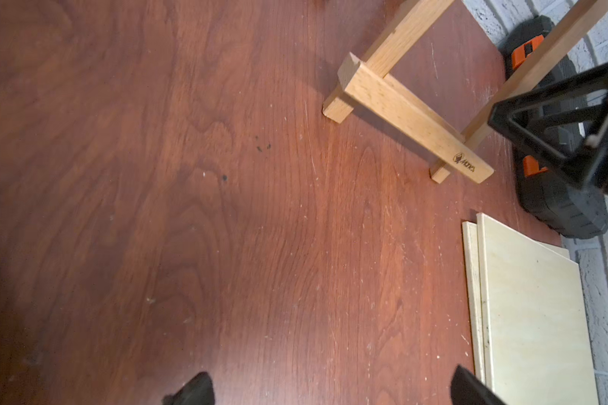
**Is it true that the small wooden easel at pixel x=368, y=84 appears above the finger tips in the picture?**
yes

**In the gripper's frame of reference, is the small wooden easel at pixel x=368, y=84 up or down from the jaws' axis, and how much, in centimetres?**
up by 9.6

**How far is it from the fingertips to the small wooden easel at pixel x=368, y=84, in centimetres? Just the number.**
19.3

